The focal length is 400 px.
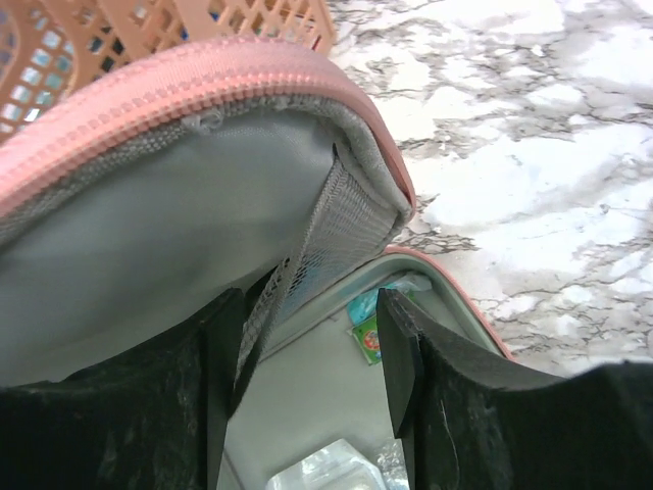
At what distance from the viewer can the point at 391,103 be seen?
0.376 metres

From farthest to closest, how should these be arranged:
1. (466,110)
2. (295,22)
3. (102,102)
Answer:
(466,110) → (295,22) → (102,102)

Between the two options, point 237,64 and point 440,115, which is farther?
point 440,115

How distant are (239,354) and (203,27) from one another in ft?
0.688

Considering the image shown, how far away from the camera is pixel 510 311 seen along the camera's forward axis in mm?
324

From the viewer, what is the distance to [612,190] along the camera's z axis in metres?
0.321

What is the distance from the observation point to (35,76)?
409mm

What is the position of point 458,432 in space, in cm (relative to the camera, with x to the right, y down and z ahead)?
(2.1, 3.0, 6.5)

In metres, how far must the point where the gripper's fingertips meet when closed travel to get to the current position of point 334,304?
0.208

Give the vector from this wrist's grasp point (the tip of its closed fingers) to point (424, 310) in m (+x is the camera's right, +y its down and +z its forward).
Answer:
(0.087, 0.035, 0.184)

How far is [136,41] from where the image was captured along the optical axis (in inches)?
11.78

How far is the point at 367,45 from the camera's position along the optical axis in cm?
39.1

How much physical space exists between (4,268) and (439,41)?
398mm

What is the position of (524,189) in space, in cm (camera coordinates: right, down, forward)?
(16.6, -4.8, 33.6)

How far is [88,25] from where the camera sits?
34.2cm

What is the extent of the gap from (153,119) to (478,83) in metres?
0.362

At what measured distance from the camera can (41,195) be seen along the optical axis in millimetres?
62

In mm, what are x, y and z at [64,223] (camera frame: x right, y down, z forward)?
(-46, -4, 70)

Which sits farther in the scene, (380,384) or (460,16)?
(460,16)

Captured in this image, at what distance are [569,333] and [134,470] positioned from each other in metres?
0.332

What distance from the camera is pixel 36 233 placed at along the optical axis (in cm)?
6.8

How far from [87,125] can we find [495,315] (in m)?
0.325

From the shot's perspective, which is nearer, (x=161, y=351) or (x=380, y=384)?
(x=161, y=351)

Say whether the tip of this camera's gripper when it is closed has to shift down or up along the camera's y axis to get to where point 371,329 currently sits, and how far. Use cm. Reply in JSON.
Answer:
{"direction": "down", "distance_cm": 4.8}

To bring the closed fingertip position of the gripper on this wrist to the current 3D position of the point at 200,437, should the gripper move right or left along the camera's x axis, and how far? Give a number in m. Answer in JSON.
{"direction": "left", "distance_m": 0.024}

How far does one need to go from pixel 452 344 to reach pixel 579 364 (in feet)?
0.921

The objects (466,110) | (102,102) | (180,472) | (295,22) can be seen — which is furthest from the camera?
(466,110)
